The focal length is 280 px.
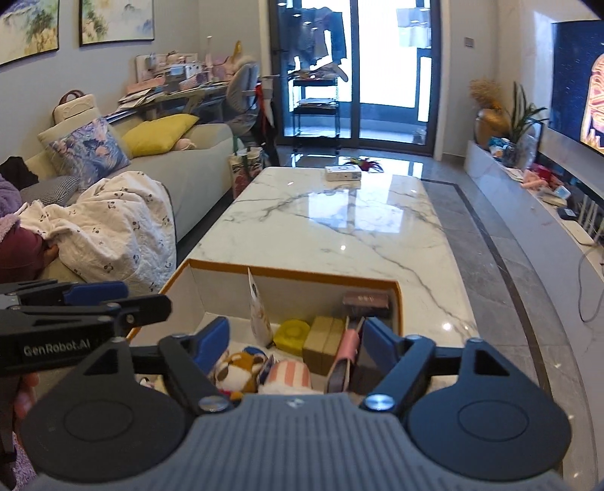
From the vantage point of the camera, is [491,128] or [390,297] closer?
[390,297]

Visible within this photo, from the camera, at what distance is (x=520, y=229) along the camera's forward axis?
4.191ft

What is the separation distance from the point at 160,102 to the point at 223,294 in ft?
6.38

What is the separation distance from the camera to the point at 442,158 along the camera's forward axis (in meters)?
2.50

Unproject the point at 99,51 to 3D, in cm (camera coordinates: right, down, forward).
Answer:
(-138.9, -141.9, 120.1)

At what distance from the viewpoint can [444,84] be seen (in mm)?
2053

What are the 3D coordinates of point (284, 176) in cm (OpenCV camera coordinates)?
(-5.0, -27.6, 97.8)

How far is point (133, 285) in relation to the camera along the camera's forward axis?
797 millimetres

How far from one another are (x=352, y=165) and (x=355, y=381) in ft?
2.69

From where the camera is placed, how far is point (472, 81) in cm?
184.1

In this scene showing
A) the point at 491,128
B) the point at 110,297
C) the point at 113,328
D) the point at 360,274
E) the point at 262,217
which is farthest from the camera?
the point at 491,128

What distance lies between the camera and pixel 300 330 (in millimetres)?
404

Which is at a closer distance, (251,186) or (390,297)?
(390,297)

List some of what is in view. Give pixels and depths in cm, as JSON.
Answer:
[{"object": "yellow cushion", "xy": [158, 134], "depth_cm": 139.0}, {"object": "white patterned blanket", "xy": [110, 226], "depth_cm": 75.8}, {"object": "marble table", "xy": [339, 223], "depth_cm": 70.0}]

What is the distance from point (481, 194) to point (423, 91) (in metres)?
1.31

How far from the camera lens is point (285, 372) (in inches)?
11.73

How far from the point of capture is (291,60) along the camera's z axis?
100.12 inches

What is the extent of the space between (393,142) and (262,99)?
58.49 inches
